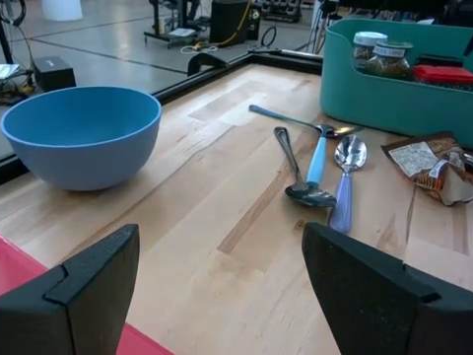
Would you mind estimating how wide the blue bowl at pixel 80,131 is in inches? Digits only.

4.9

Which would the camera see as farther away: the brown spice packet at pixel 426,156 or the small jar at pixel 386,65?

small jar

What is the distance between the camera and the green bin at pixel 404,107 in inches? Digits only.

16.1

